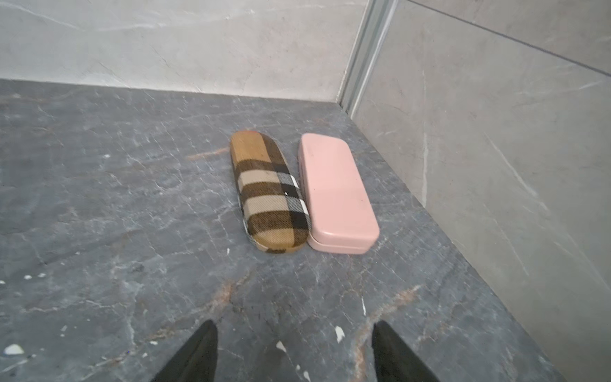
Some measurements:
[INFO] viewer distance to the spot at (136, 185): 0.234 m
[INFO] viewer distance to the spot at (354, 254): 0.238 m
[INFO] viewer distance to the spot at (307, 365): 0.163 m
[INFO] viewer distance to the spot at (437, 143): 0.372 m
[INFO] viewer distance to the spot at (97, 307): 0.155 m
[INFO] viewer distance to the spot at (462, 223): 0.337 m
